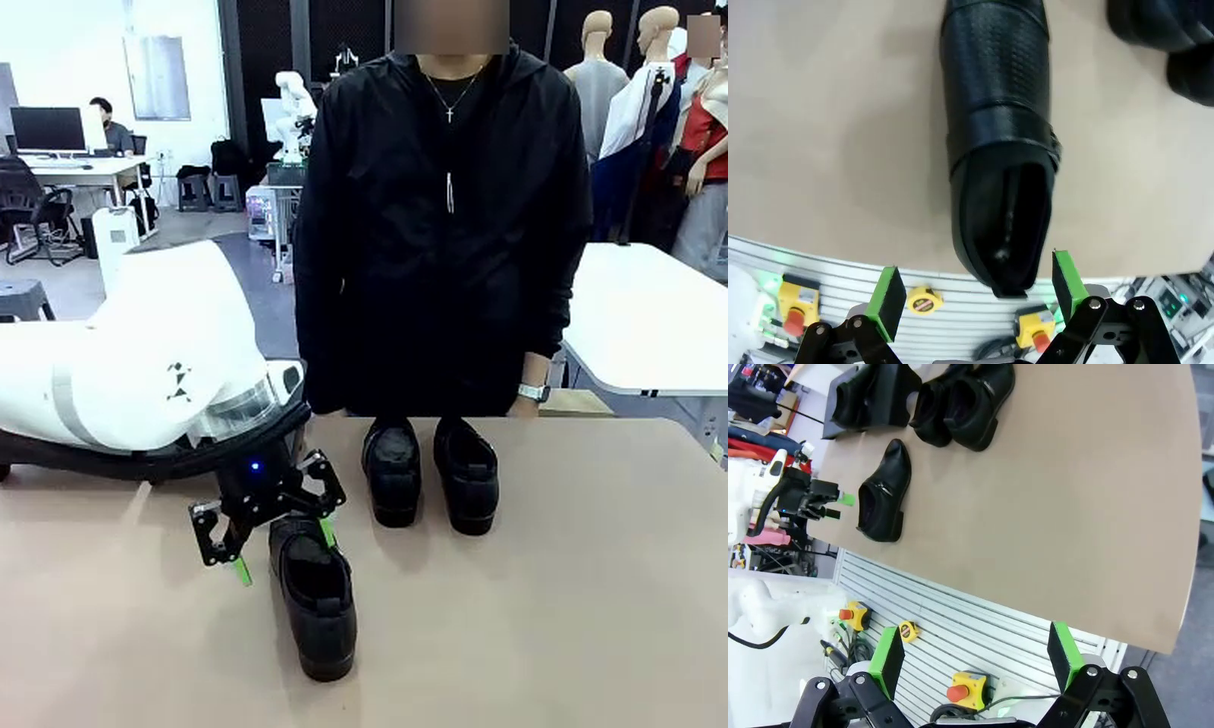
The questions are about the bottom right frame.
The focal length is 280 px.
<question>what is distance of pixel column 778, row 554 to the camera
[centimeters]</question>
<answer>around 299.2 centimeters</answer>
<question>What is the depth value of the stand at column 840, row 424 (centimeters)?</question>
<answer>around 64.7 centimeters</answer>
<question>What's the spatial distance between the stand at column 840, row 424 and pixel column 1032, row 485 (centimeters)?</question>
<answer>around 55.7 centimeters</answer>
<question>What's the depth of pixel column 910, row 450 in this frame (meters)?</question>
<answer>around 0.663 meters</answer>
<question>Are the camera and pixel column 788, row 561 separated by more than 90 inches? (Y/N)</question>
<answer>Y</answer>
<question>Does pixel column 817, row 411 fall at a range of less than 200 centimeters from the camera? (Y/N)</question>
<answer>N</answer>
